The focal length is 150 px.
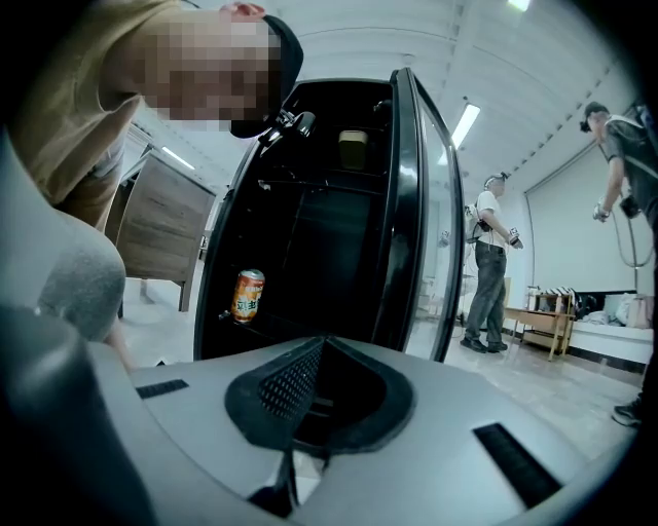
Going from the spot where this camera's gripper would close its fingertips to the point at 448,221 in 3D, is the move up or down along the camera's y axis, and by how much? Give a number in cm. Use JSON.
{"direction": "up", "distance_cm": 16.8}

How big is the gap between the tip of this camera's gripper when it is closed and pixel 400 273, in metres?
0.131

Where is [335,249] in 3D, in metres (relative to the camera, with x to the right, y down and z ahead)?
(0.024, -0.037, 0.545)

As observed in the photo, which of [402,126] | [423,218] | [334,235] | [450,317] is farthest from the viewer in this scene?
[334,235]

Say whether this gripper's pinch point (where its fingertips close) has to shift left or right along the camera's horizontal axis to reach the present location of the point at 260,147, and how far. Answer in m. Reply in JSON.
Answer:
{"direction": "left", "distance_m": 0.163}

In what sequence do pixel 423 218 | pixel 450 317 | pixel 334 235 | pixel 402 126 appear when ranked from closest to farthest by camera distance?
1. pixel 423 218
2. pixel 402 126
3. pixel 450 317
4. pixel 334 235

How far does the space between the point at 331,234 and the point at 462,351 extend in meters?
1.446

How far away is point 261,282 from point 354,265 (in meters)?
0.306

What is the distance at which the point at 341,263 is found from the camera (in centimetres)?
53.2

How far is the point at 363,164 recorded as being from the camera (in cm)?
54.4

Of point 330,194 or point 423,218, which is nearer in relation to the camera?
point 423,218

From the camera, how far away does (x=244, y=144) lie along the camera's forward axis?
2747 mm

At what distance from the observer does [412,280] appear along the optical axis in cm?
17.7

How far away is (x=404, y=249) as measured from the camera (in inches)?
7.41

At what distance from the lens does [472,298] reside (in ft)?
7.614

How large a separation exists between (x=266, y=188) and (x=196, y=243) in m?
0.698

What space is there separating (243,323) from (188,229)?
2.389 ft

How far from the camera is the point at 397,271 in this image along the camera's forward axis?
18.9 cm

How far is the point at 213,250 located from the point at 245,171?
19.0 cm

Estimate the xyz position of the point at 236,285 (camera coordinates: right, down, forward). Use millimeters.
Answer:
(-207, 57, 319)

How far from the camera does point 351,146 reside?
46.4cm

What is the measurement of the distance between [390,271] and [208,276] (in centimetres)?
33.7

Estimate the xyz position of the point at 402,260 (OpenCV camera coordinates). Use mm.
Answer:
(94, 1, 188)

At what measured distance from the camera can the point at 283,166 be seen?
38.4cm

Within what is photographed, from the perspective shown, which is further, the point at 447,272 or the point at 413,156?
the point at 447,272

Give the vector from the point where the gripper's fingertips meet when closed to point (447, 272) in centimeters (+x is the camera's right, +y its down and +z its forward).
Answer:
(35.6, -1.4, 28.5)

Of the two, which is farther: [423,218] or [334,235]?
[334,235]
